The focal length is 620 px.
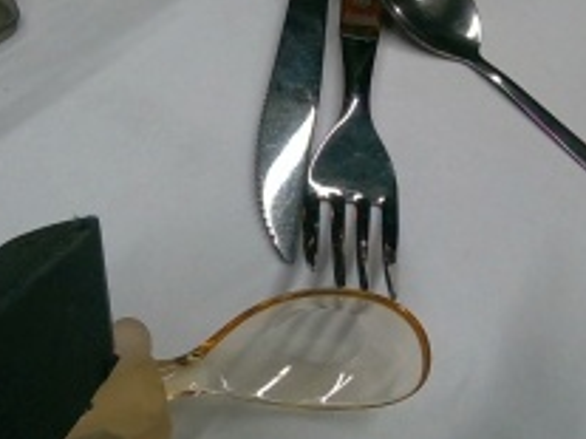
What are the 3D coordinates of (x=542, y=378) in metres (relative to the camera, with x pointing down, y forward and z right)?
(0.035, 0.133, 0.055)

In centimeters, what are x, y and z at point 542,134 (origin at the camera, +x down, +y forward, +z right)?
(-2.5, 17.7, 7.5)

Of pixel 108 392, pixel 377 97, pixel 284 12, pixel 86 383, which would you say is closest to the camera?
pixel 86 383

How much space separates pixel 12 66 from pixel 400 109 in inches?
4.53

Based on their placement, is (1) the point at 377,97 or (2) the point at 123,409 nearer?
(2) the point at 123,409

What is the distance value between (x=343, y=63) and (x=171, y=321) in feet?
0.309

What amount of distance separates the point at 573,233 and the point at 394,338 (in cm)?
6.0

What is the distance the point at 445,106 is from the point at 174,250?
92mm

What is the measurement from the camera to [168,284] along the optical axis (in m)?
0.146

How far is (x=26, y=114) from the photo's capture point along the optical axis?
0.177 m

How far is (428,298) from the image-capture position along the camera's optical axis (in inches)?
5.67

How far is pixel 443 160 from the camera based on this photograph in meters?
0.170

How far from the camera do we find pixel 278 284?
0.146 metres

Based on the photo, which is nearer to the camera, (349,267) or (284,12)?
(349,267)

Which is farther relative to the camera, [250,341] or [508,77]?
[508,77]

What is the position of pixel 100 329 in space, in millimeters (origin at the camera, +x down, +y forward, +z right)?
(14, 82, -24)

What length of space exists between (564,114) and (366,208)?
0.077 meters

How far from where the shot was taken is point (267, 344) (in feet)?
0.416

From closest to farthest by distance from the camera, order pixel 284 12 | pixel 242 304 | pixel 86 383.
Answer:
pixel 86 383, pixel 242 304, pixel 284 12

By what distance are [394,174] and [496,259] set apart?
0.114ft

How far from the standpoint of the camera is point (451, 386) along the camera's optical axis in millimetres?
131

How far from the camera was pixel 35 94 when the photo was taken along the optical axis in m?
0.181

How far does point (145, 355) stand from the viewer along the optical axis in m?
0.115
